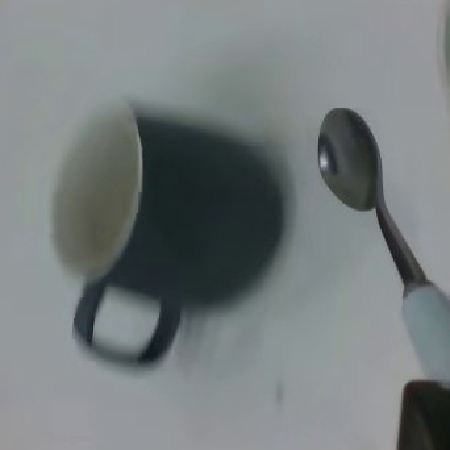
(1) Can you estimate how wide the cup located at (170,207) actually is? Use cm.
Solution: 10.4
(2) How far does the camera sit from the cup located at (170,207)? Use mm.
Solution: 344
